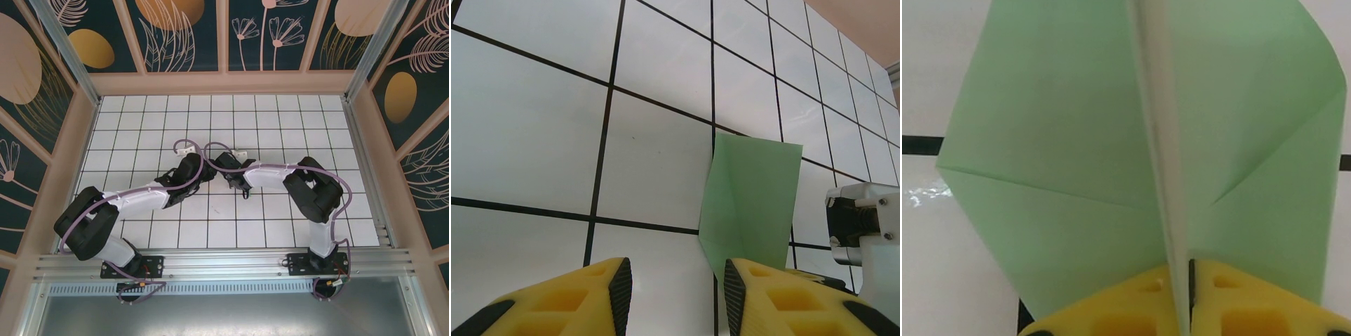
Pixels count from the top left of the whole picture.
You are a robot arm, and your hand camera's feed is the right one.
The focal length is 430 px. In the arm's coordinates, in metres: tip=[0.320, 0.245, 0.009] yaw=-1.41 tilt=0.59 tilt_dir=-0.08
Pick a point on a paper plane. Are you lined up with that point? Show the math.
Paper plane: at (1049, 113)
Going straight down, the gripper lands at: (1186, 285)
Gap right in the picture ~ -0.029 m
Gap up in the picture ~ 0.038 m
Picture right, in the arm's axes = (cos(yaw), sin(yaw)) = (cos(-1.41), sin(-1.41)) = (0.160, -0.987)
Picture up, in the arm's axes = (-sin(yaw), cos(yaw)) = (0.987, 0.160)
Move = gap right * picture right + gap up * picture up = -0.029 * (0.160, -0.987) + 0.038 * (0.987, 0.160) = (0.033, 0.035) m
Goal = tip + move = (0.320, 0.245) + (0.033, 0.035) = (0.353, 0.280) m
Distance to move = sqrt(0.033**2 + 0.035**2) = 0.048 m
Lined up (within 0.02 m)? 0.048 >= 0.02, so no
